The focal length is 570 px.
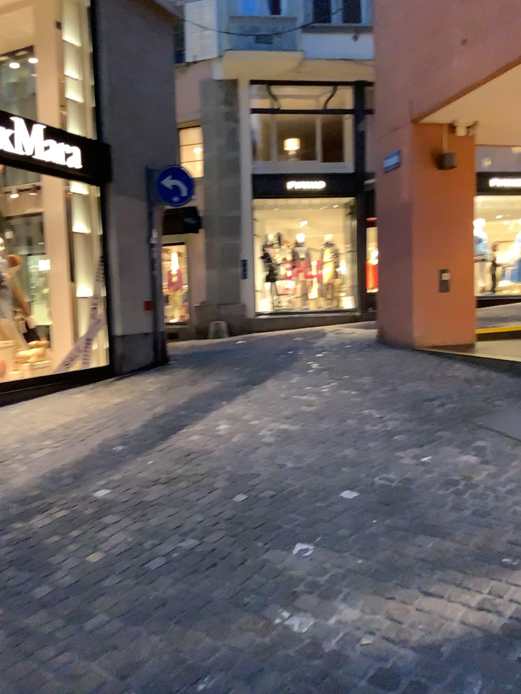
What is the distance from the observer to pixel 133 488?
11.7 feet

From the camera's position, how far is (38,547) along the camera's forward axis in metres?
2.89

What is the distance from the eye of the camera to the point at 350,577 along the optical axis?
2307 mm

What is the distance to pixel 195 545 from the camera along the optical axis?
107 inches

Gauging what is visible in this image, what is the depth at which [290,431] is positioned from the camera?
447cm

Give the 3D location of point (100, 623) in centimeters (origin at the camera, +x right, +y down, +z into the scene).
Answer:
(-60, 108, 218)

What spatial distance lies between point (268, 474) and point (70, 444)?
1.91 metres

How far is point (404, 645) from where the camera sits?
1.86m

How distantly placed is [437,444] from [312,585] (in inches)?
72.9

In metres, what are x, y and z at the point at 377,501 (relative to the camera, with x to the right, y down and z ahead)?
(0.62, 0.85, 3.01)

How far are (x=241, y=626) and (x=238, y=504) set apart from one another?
109cm

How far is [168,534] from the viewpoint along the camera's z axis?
288 cm

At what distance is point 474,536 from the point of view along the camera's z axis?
8.28ft

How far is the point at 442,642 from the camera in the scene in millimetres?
1851

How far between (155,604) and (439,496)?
61.1 inches

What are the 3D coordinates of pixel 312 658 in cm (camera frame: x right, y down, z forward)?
(17, 103, 185)
